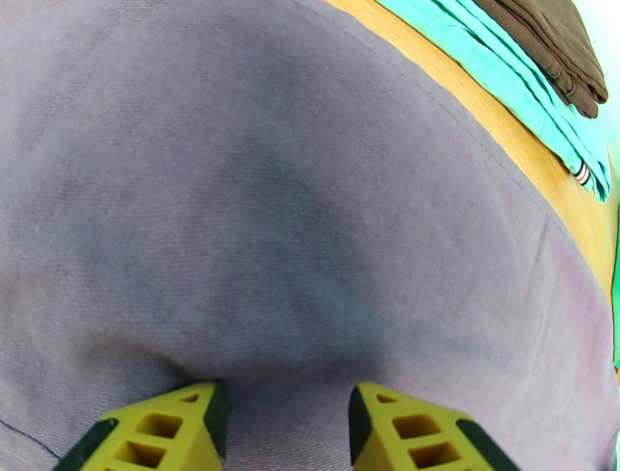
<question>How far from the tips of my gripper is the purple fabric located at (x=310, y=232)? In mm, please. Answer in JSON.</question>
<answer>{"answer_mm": 51}</answer>
